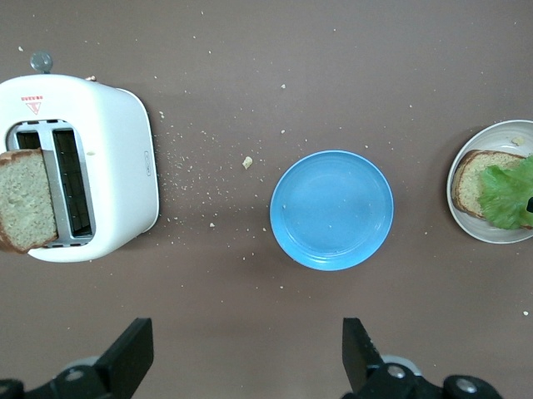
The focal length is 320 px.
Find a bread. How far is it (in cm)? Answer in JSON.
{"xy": [28, 228], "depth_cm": 34.5}
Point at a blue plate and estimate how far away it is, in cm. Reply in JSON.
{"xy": [331, 205], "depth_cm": 53.1}
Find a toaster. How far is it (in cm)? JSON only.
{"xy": [89, 126], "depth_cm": 35.9}
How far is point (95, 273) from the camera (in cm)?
56.4
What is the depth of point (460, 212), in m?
0.522
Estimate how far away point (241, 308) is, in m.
0.575
